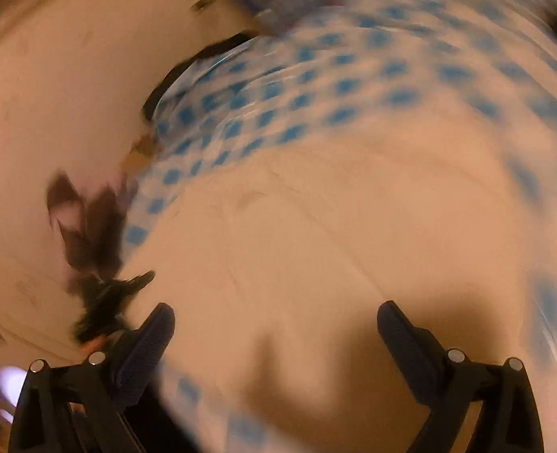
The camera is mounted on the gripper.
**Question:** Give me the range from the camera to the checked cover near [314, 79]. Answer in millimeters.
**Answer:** Depth: 503 mm.

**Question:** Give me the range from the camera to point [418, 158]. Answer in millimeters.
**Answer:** Depth: 244 mm.

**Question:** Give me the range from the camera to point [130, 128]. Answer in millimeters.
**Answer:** Depth: 902 mm.

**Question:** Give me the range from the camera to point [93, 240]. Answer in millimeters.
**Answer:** Depth: 536 mm.

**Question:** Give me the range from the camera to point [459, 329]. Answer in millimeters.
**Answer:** Depth: 139 mm.

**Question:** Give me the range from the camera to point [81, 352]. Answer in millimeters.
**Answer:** Depth: 250 mm.

